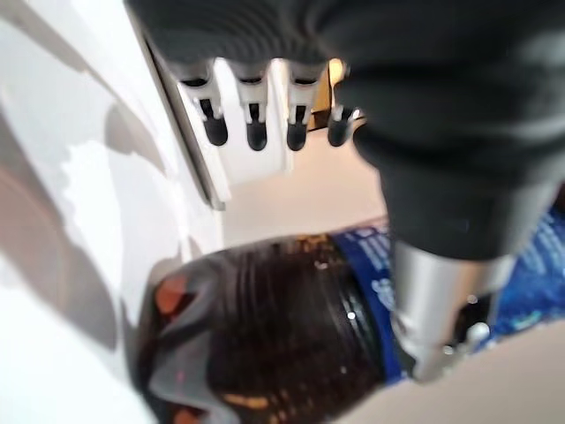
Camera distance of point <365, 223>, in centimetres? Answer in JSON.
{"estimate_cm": 12.6}
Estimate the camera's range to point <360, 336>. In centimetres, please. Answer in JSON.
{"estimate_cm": 9.8}
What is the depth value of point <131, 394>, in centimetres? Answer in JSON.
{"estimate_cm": 9.3}
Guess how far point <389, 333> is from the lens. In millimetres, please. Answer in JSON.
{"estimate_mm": 98}
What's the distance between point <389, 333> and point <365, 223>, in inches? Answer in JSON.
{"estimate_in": 1.9}
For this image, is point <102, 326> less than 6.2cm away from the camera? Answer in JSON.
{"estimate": false}
